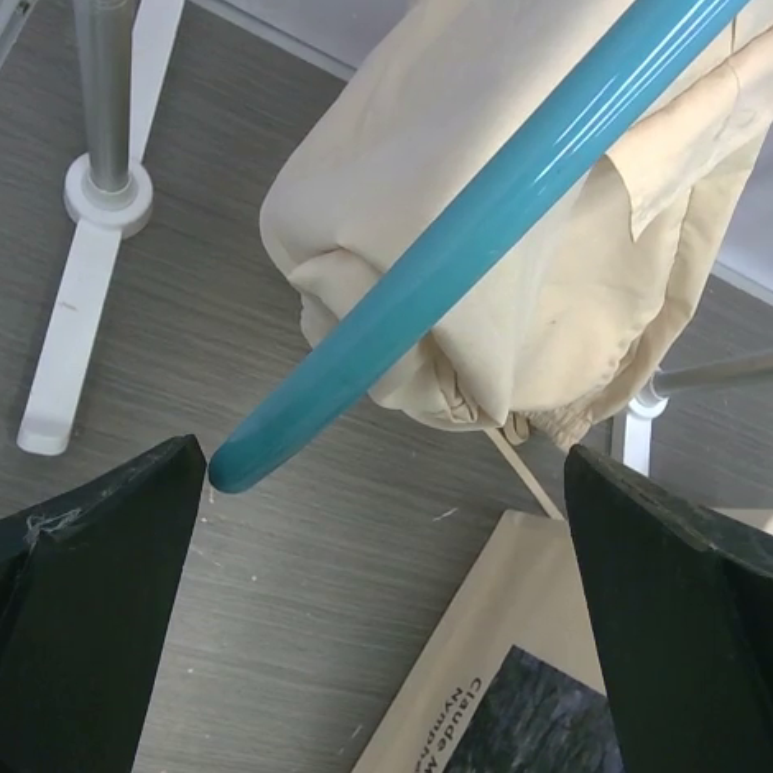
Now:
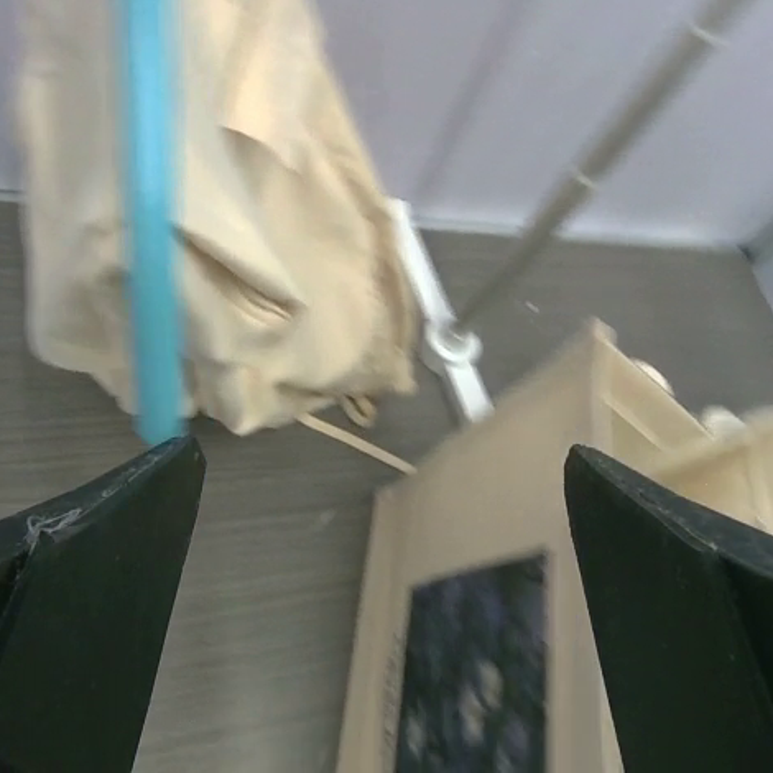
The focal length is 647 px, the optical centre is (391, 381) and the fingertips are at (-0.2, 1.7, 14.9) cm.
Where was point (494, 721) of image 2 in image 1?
out of view
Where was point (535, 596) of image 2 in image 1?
out of view
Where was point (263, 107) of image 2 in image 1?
[660, 165]
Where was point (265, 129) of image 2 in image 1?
[640, 181]
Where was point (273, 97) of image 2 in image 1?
[680, 163]
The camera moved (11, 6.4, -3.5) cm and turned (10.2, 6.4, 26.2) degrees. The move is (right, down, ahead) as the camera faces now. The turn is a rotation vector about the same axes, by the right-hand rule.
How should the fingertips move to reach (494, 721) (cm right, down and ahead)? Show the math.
Match in image 1: out of view, so can't triangulate
Depth by eye: about 31.3 cm
Right of the camera: about 5.0 cm
Down from the camera: about 16.6 cm
Offset = (right, down, depth) - fingertips = (5.0, 16.6, 31.3) - (-0.2, 1.7, 14.9) = (5.2, 14.9, 16.4) cm
Is that point where the fingertips would close? no
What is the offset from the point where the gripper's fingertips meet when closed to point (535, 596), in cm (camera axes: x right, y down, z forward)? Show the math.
Match in image 1: out of view, so can't triangulate
Depth by eye: about 31.2 cm
Right of the camera = (x - centre x) * depth / focal length = (535 - 391) * 31.2 / 647 = 6.9 cm
Down from the camera = (y - centre y) * depth / focal length = (596 - 381) * 31.2 / 647 = 10.4 cm
Offset = (right, down, depth) - fingertips = (6.9, 10.4, 31.2) - (-0.2, 1.7, 14.9) = (7.1, 8.7, 16.3) cm
Is that point where the fingertips would close? no
